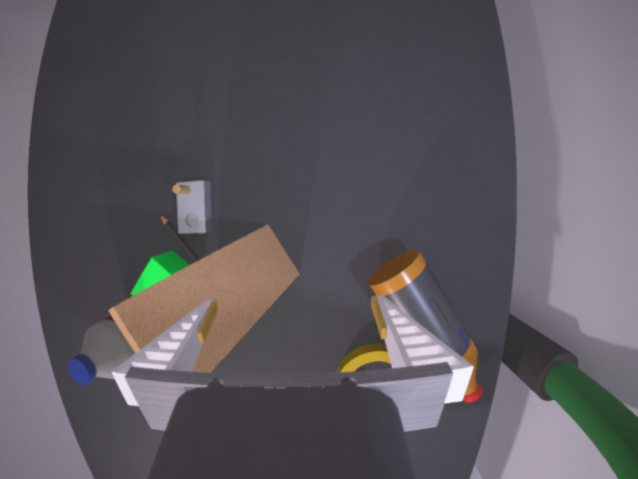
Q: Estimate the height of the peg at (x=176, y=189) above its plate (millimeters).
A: approximately 30 millimeters
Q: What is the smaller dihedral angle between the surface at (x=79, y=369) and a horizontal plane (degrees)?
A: approximately 1 deg
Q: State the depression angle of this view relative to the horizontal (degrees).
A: approximately 84 deg
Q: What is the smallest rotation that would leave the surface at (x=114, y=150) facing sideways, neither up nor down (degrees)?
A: approximately 90 deg
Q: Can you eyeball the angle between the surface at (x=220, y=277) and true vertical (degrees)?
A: approximately 15 deg
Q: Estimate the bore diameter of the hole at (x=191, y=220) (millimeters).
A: approximately 16 millimeters
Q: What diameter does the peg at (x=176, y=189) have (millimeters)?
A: approximately 10 millimeters
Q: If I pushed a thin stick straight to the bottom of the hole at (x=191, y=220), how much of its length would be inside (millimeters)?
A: approximately 5 millimeters
